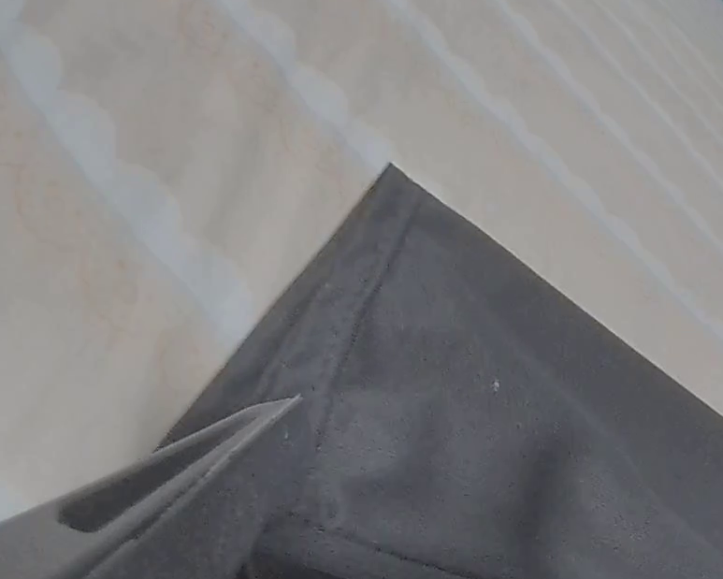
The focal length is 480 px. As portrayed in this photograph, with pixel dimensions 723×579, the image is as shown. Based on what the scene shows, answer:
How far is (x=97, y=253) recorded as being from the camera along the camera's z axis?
126 mm

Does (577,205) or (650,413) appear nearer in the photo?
(650,413)

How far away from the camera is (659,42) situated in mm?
364

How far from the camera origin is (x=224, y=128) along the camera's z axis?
153 millimetres

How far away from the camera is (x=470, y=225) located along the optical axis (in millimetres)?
179

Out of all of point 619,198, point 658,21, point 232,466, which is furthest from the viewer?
point 658,21

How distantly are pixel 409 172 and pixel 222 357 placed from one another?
0.093 m

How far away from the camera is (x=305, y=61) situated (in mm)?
175

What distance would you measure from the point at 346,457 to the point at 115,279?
73mm

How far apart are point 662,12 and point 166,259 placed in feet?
1.866

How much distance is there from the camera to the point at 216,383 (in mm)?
127

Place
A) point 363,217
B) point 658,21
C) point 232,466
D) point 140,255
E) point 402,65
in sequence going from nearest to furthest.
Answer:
point 232,466, point 140,255, point 363,217, point 402,65, point 658,21

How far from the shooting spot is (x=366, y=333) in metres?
0.146

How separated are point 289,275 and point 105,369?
0.055 meters

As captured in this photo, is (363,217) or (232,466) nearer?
(232,466)

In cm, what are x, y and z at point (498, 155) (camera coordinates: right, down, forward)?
(5.9, -5.8, 20.3)

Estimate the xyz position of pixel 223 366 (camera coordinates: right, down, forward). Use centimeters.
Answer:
(-3.6, 2.0, 13.0)

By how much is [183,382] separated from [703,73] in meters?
0.546

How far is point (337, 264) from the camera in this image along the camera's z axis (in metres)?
0.153

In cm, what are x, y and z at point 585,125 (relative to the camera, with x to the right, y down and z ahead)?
(12.4, -9.1, 24.4)

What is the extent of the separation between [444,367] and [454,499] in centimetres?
3.9

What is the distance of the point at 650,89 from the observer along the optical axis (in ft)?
0.996

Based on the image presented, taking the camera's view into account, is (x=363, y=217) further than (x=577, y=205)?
No
